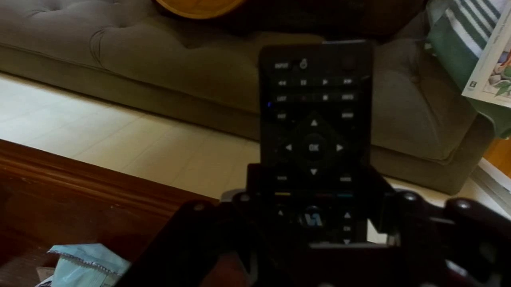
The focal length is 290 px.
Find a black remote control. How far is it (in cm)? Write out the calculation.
Pixel: (298, 174)
Endpoints: (260, 141), (369, 141)
Apparent span = 369 - 260 = 109 px
True span ≈ 5.4 cm
Distance from the camera = focal length · true span / apparent span = 290 · 5.4 / 109 = 14.4 cm
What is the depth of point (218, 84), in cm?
62.4
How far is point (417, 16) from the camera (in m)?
0.743
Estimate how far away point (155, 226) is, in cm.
31.4
